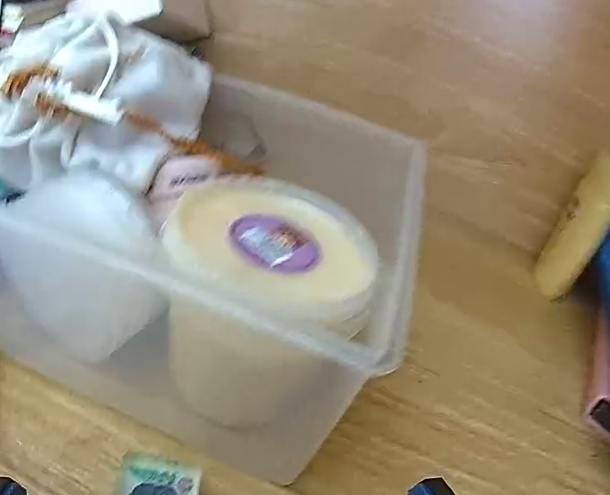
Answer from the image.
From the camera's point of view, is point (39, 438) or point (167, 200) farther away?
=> Point (167, 200)
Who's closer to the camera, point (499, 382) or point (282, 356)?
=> Point (282, 356)
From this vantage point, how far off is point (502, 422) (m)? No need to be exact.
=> About 0.21 meters
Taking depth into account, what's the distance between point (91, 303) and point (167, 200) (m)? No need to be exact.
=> About 0.06 meters
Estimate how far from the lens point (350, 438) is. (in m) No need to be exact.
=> About 0.18 meters
